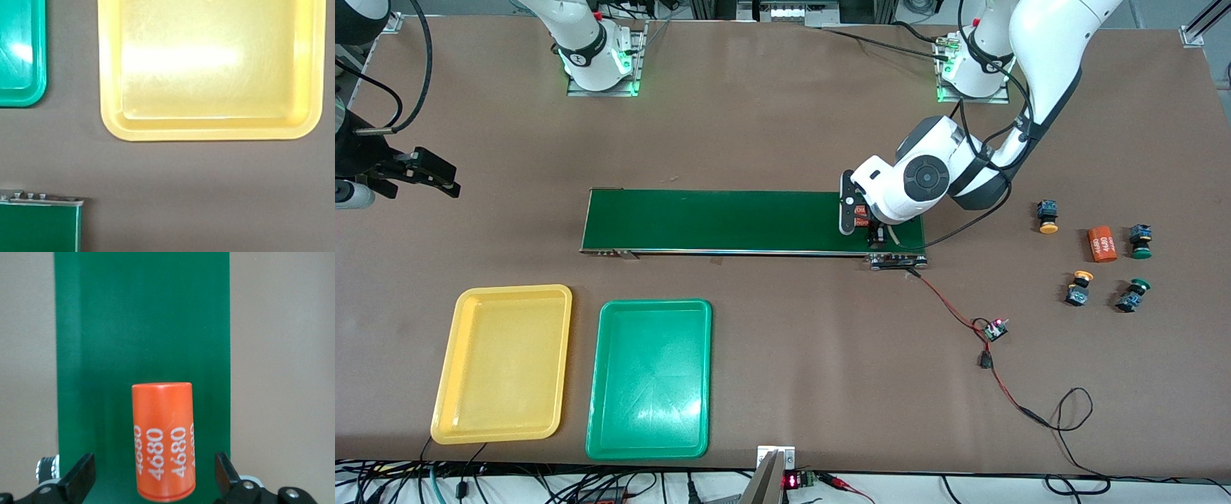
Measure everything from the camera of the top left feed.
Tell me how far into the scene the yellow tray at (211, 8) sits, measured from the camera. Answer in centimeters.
approximately 55.9 centimeters
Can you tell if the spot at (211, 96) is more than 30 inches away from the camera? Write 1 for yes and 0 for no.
0
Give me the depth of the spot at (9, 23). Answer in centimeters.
approximately 54.8 centimeters
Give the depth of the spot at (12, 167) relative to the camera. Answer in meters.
approximately 0.554 meters
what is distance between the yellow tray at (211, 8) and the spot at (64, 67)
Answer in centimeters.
approximately 19.4 centimeters
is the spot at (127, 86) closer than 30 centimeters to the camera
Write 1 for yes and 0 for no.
0
